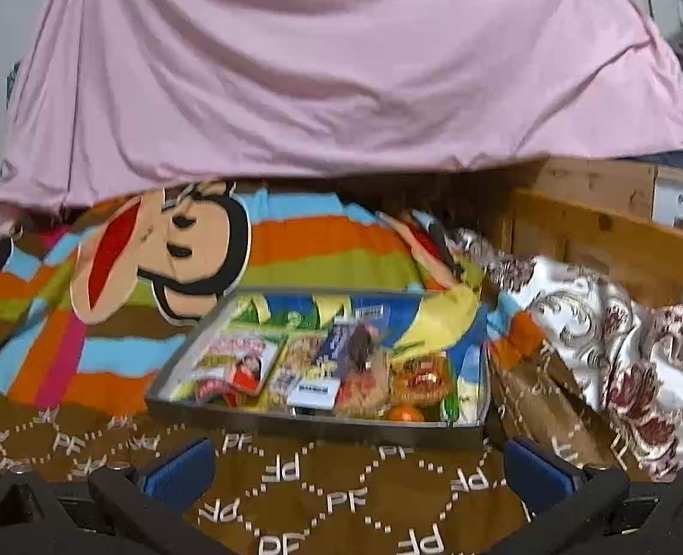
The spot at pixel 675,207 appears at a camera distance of four hundred fifty-nine millimetres.
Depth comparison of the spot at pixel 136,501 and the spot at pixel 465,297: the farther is the spot at pixel 465,297.
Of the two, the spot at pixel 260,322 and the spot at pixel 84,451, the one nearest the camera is the spot at pixel 84,451.
